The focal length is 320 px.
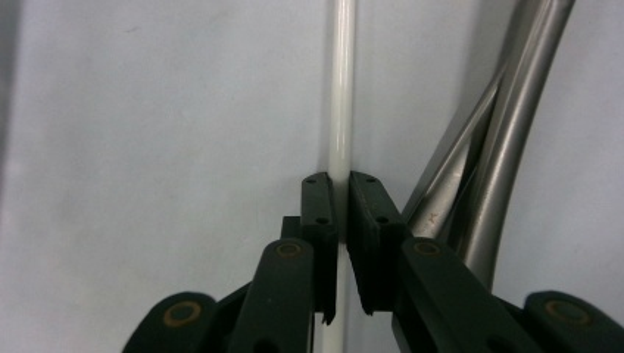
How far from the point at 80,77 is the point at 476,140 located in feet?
0.407

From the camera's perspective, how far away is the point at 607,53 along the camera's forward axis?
96 mm

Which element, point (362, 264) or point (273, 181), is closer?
point (362, 264)

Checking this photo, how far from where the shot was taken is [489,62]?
9.7 centimetres

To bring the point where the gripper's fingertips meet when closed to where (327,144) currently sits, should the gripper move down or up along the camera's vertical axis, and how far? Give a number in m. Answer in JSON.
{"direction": "up", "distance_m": 0.018}

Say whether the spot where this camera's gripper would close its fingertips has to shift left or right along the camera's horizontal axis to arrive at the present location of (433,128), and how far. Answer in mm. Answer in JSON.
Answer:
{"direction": "right", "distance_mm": 29}

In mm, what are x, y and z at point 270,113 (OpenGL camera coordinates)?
(-13, 20, -101)

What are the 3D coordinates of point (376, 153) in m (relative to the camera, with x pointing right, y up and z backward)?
(0.021, 0.008, -0.104)

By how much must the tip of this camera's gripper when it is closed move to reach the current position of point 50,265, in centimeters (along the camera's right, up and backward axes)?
(-10.4, -2.5, -0.1)

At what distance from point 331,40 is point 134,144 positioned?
0.071m

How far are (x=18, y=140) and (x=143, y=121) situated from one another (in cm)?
4.2

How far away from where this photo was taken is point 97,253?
11.4cm

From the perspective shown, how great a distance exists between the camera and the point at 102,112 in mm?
101

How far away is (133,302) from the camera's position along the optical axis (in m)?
0.118

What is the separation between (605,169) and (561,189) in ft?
0.048

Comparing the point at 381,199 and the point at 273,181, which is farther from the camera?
the point at 273,181

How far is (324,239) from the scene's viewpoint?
72mm

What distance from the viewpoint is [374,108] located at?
10.1 centimetres

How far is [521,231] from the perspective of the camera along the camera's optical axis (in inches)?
4.35

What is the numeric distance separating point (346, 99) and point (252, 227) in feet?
0.175

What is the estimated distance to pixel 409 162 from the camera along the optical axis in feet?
0.344

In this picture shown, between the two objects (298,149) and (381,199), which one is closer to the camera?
(381,199)

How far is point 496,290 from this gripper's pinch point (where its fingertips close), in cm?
6.8

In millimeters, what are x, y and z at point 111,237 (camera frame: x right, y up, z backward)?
(-71, -21, -112)
